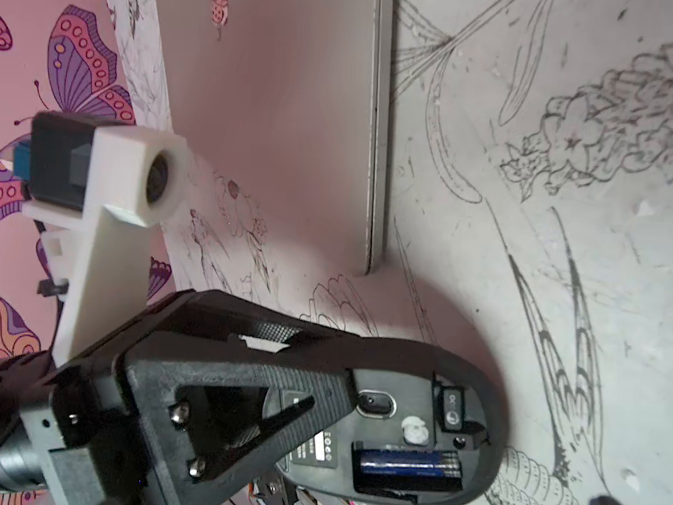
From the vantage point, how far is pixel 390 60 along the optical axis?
190 mm

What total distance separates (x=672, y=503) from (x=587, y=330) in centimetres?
4.8

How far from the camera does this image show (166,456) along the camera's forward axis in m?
0.179

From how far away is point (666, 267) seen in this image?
11.8 centimetres

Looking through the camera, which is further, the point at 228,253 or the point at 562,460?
the point at 228,253

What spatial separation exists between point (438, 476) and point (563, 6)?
0.148m

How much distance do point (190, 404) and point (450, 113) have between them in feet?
0.450

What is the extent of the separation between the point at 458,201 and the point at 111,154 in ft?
0.410

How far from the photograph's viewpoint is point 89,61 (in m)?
0.706

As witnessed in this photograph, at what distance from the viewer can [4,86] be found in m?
0.658

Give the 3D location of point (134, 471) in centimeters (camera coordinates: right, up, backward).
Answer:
(-7.4, -7.5, -18.1)

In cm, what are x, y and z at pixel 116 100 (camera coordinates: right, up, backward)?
(-32.2, 20.9, -72.4)

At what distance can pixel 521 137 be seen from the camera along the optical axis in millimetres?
146

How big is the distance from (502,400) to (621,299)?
0.211 feet

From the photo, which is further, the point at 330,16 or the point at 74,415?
the point at 330,16

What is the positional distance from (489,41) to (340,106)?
0.086 m

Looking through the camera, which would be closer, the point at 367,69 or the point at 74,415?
the point at 74,415

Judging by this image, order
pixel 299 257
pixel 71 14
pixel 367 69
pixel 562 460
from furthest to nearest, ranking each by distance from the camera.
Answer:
pixel 71 14 > pixel 299 257 > pixel 367 69 > pixel 562 460

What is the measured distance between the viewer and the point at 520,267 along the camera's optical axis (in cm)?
15.7

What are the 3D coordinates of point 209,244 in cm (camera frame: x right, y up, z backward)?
(-12.5, 0.7, -48.3)

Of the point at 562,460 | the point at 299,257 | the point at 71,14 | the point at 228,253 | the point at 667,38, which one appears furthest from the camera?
the point at 71,14

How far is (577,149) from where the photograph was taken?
13.1 cm

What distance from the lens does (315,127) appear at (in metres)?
0.244
